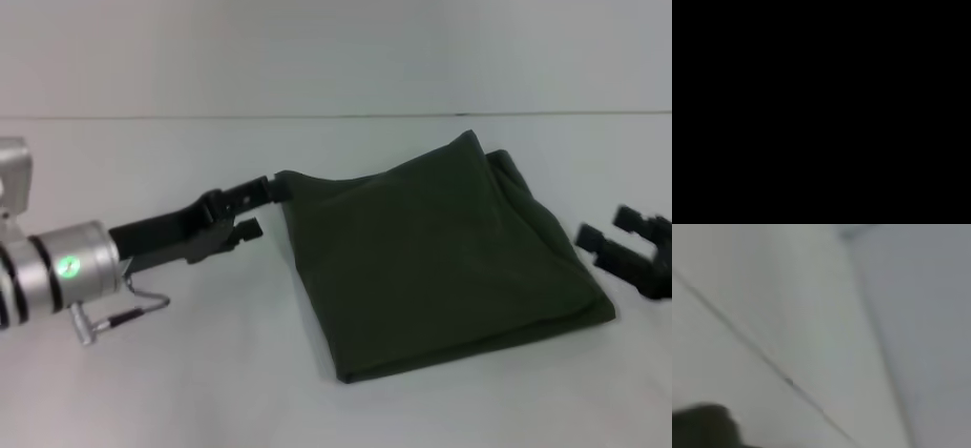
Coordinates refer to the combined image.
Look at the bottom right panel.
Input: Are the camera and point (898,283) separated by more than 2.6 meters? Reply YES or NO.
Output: NO.
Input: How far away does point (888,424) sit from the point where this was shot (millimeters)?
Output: 857 millimeters.
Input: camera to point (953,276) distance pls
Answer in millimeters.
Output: 1028 millimeters.
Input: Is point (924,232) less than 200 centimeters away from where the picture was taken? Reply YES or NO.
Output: YES.
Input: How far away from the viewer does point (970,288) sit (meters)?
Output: 1.004 meters.
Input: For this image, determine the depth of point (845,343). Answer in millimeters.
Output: 803 millimeters.
